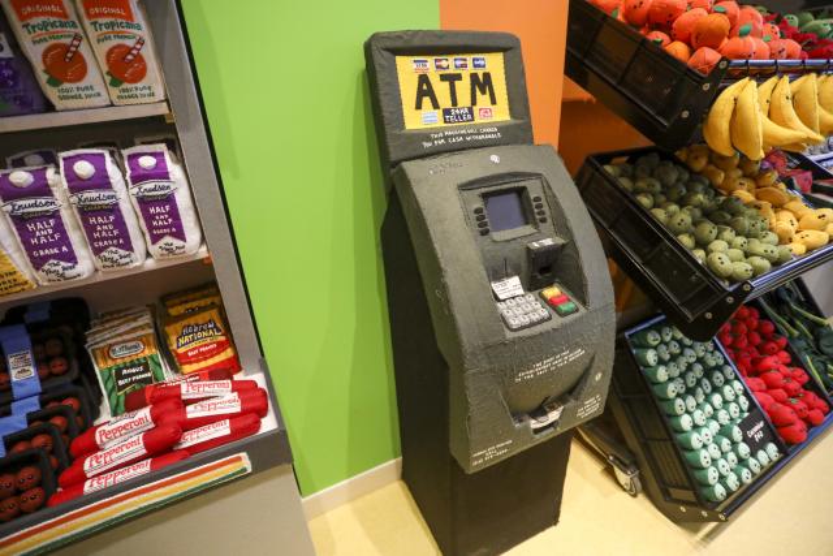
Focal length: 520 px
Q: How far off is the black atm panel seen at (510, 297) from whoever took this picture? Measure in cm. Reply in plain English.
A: Roughly 115.1 cm from the viewpoint.
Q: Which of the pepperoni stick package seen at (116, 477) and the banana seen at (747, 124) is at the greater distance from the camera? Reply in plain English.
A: the banana
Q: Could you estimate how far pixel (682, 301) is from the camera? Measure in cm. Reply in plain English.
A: Maybe 141.0 cm.
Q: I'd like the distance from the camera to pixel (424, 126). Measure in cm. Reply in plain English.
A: I'd say 118.8 cm.
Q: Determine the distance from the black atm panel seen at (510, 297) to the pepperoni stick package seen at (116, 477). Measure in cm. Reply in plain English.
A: 87.2 cm or so.
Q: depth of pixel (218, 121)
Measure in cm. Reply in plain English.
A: Roughly 112.9 cm from the viewpoint.
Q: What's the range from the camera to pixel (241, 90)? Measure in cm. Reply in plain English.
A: I'd estimate 112.7 cm.
